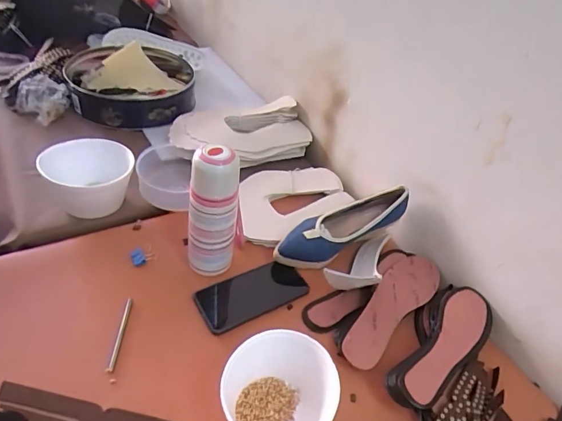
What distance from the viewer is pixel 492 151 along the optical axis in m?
0.544

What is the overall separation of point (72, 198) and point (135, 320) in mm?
243

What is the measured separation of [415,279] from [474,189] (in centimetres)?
17.1

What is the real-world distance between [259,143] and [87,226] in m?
0.338

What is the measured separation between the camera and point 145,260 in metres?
0.641

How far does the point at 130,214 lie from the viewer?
2.330ft

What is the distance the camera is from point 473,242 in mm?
607

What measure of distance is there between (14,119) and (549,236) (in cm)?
94.2

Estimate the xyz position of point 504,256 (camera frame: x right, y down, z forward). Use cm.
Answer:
(32.3, 6.6, 57.3)

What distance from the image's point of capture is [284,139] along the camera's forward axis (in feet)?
2.793

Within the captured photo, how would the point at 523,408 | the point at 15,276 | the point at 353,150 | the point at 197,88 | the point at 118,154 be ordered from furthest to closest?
the point at 197,88 > the point at 353,150 > the point at 118,154 > the point at 15,276 > the point at 523,408

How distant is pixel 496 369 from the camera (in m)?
0.574

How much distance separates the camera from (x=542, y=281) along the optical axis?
52.9 centimetres

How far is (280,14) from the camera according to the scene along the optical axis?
3.052ft

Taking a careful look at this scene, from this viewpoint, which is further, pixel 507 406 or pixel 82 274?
pixel 82 274

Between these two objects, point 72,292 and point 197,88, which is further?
point 197,88

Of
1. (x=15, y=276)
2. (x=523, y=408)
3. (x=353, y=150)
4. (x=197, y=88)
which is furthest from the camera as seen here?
(x=197, y=88)

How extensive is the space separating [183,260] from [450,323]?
40.6 centimetres

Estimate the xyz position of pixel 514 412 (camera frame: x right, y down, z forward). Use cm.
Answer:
(31.4, 27.1, 53.9)

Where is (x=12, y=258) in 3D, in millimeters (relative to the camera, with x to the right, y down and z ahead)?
(-374, 65, 624)

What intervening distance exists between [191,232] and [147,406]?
216mm

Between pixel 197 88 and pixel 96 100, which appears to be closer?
pixel 96 100

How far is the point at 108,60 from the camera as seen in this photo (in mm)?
966
